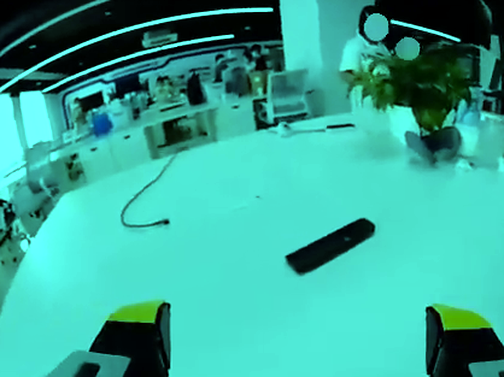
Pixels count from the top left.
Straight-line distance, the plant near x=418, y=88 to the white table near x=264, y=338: 664 millimeters.
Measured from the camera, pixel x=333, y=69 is 2835 millimeters away.
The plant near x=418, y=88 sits 525 millimeters from the camera.
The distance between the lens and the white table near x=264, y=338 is 248 millimeters.
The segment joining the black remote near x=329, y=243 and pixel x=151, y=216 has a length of 414 millimeters.
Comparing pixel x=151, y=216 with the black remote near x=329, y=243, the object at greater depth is pixel x=151, y=216.
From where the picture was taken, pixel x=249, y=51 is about 4984 millimeters away.
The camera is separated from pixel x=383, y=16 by 1170 millimeters.
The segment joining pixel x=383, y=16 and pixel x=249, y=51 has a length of 4350 millimeters.
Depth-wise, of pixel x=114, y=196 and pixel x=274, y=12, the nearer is pixel x=114, y=196.
